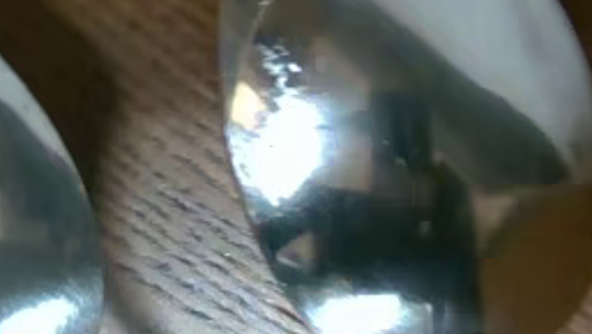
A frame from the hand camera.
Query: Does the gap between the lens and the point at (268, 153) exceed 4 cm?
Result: Yes
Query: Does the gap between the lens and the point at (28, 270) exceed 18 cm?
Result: No
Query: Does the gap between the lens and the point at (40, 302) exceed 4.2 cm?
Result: Yes
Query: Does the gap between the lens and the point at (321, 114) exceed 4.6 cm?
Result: Yes
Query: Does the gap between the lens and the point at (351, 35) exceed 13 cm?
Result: No
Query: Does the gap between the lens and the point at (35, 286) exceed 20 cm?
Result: No
